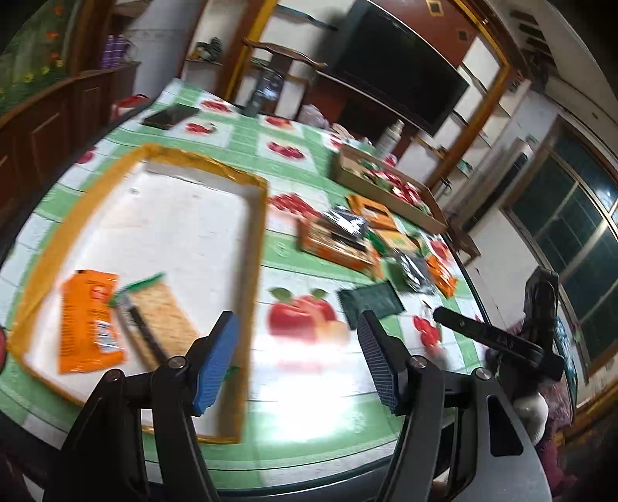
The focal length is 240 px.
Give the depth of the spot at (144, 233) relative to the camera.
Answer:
0.21 meters.
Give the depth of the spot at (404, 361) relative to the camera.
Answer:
0.07 meters.
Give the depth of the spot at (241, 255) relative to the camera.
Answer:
0.25 meters.
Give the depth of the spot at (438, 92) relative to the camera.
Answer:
1.35 meters.
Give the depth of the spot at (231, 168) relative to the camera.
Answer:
0.29 meters.
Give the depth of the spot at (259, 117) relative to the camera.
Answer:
0.61 meters.
